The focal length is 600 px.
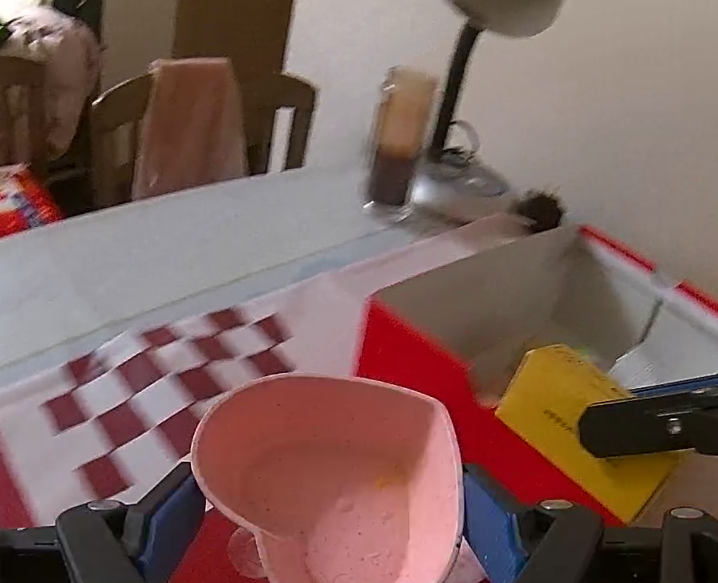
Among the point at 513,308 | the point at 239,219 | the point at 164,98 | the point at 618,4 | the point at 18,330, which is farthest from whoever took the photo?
the point at 164,98

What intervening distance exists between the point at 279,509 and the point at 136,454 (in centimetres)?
25.7

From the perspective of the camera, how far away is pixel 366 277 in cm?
59.4

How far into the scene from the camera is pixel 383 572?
0.132 metres

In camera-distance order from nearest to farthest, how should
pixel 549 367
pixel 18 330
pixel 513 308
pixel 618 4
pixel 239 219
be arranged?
pixel 549 367 < pixel 18 330 < pixel 513 308 < pixel 239 219 < pixel 618 4

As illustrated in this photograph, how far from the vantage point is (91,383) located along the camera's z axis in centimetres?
40.3

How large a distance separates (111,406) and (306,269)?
25.4 cm

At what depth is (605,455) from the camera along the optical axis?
0.192 m

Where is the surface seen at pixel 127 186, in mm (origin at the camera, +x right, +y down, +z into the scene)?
(-412, -193, 1014)

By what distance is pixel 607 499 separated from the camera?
0.663 ft

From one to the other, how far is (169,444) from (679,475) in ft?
1.343

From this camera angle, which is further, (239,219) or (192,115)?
(192,115)

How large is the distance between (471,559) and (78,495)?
24.7 cm

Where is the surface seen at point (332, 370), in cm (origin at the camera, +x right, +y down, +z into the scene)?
(-2.1, 6.3, 47.4)

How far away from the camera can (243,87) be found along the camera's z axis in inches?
42.61

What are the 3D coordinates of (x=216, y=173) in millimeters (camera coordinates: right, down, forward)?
(-266, -224, 1098)

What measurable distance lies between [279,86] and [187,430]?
2.855 ft

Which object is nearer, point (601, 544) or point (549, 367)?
point (601, 544)

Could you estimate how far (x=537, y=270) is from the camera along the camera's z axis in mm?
528

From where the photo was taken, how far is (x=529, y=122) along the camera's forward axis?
3.009ft

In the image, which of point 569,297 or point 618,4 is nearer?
point 569,297

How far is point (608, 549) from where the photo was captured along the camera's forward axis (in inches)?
3.52

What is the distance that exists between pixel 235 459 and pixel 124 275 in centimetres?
42.0
